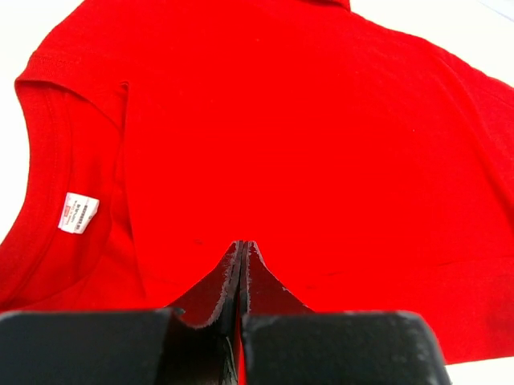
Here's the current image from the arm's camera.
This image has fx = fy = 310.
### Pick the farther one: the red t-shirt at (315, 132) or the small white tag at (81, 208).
red t-shirt

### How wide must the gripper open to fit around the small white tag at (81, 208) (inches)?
0.7

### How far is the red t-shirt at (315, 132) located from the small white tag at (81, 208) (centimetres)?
21.0

